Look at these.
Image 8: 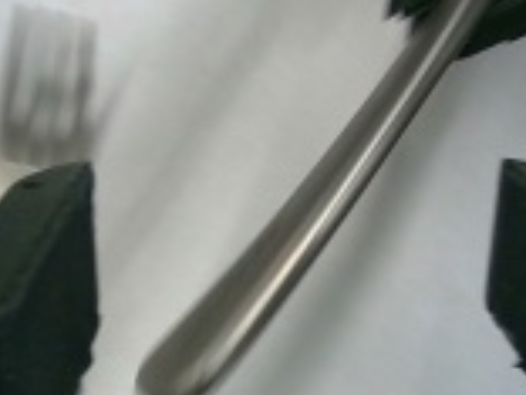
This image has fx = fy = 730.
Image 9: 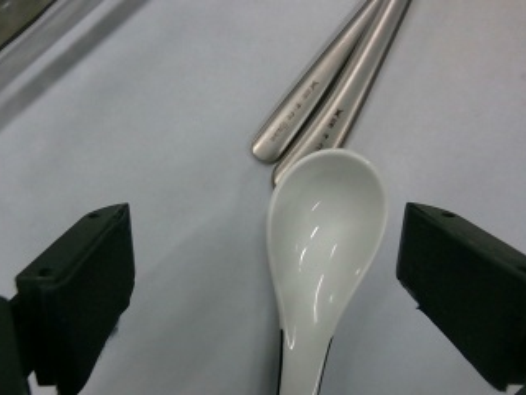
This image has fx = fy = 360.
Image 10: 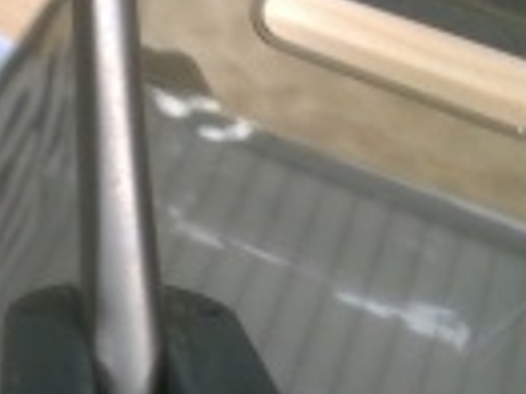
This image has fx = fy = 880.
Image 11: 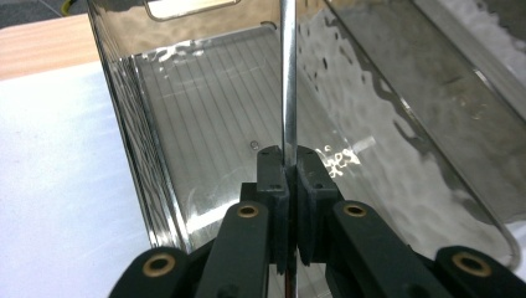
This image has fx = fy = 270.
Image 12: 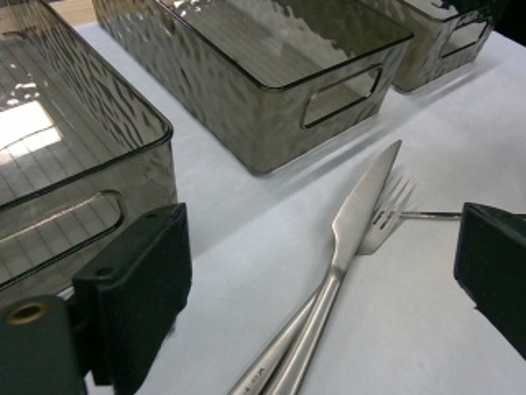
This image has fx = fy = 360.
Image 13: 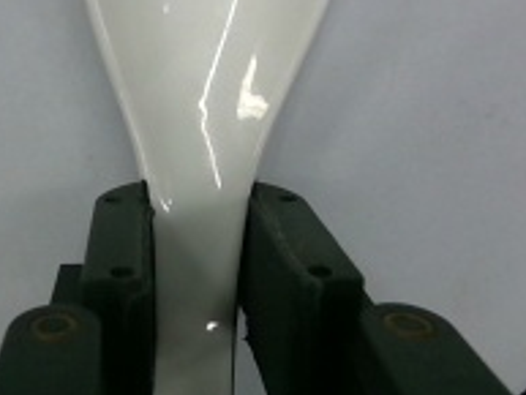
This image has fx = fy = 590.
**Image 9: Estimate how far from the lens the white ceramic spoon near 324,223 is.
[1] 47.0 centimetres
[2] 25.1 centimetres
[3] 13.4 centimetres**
3

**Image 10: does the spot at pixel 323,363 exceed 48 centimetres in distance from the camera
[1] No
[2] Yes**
1

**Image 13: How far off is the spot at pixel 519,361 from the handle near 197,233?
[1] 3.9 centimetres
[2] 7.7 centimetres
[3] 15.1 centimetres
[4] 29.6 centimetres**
2

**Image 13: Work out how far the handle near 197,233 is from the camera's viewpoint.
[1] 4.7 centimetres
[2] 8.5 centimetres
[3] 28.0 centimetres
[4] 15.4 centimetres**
2

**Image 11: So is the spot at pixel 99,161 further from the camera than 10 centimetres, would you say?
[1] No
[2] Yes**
2

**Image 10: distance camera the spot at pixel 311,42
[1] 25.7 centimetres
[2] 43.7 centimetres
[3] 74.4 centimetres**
1

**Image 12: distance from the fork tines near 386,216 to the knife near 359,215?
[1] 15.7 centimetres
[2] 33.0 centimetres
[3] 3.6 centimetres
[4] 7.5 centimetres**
3

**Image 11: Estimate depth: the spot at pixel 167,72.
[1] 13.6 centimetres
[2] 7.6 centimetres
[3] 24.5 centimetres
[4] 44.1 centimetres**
3

